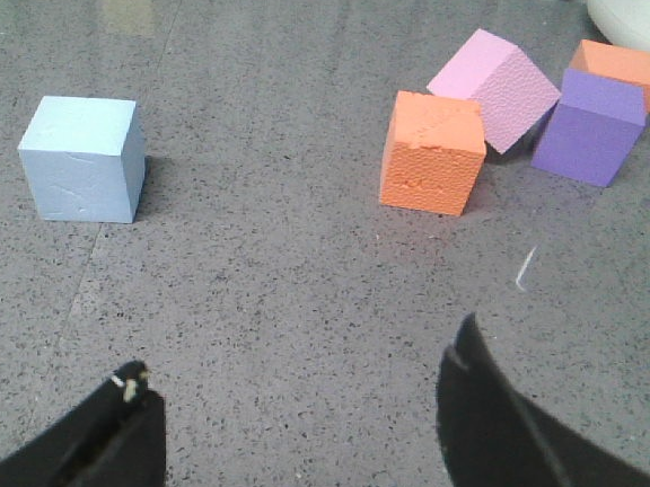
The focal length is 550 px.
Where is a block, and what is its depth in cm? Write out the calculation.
Location: (490, 72)
Opposite edges: (457, 53), (534, 122)
Size in the image = sqrt((534 - 457)^2 + (122 - 53)^2) = 103 px
Real size: about 8.1 cm
Distance = focal length * real size / size in the image = 550 * 8.1 / 103 = 43.3 cm
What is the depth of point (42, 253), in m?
0.354
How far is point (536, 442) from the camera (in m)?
0.079
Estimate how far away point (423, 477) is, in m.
0.274
